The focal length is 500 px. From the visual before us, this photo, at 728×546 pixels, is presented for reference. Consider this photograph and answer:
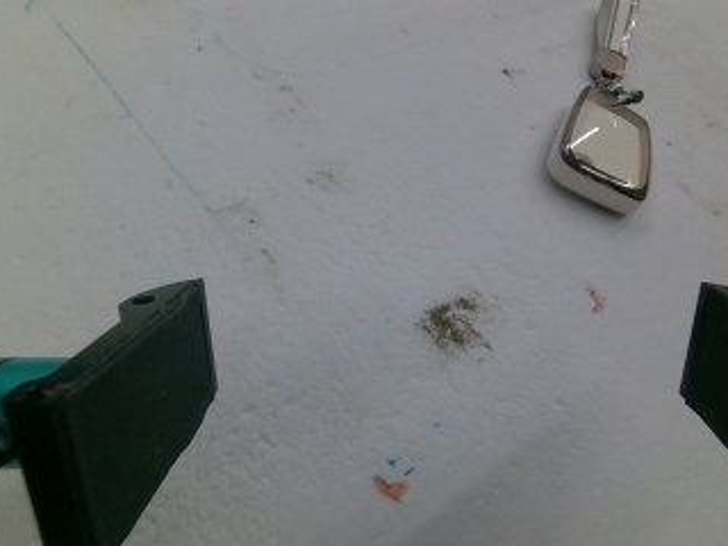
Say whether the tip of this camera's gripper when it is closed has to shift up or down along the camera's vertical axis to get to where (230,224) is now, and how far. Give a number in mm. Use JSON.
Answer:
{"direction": "up", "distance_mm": 24}

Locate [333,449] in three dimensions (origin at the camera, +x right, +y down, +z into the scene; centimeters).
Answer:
(-0.8, 4.6, 13.1)

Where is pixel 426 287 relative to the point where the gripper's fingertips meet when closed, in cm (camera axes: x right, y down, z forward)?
(0.3, -0.3, 5.2)

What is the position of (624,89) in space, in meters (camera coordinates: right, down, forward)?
(0.140, -0.099, 0.256)

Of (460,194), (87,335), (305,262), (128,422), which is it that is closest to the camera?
(128,422)

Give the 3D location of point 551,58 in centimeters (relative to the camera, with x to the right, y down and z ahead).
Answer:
(10.3, -11.8, 26.4)

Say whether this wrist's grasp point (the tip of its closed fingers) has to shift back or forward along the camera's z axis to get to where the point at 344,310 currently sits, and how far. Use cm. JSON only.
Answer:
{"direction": "forward", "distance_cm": 4.3}

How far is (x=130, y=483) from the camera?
6.8 centimetres

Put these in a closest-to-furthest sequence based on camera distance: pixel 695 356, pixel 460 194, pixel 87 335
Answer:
pixel 695 356
pixel 87 335
pixel 460 194

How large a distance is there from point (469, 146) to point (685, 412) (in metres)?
0.129

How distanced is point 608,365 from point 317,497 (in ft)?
0.330

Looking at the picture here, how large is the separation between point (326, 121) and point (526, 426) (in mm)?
140

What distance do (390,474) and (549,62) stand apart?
0.766ft

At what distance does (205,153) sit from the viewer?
186mm

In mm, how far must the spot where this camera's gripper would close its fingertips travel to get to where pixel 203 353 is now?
51

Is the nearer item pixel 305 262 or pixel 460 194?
pixel 305 262

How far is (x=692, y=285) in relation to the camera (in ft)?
0.596

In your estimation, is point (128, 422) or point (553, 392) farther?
point (553, 392)

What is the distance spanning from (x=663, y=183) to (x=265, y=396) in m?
0.196

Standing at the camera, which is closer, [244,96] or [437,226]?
[437,226]

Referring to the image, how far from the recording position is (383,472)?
129 mm

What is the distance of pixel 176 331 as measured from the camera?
3.25 inches

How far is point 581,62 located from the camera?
26.7 cm

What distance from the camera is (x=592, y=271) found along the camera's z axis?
178 mm

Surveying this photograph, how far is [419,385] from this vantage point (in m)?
0.144

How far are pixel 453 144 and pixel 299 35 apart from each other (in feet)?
0.318

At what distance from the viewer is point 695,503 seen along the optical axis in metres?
0.134
